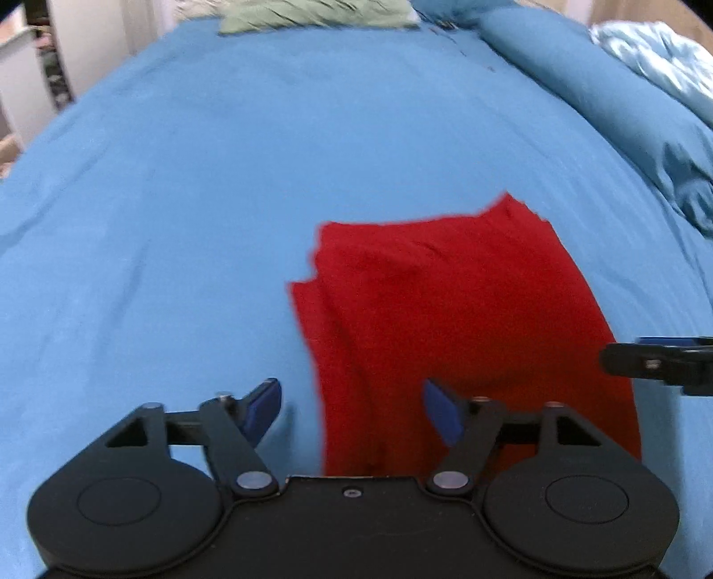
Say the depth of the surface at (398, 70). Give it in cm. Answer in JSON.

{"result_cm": 50.7}

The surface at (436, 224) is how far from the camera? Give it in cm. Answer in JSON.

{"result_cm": 25.1}

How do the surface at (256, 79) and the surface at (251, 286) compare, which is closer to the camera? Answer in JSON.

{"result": "surface at (251, 286)"}

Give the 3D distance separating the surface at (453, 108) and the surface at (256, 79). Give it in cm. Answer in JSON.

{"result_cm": 33.8}

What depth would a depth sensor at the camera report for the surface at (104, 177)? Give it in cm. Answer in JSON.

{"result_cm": 29.8}

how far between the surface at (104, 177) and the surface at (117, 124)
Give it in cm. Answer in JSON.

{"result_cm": 17.9}

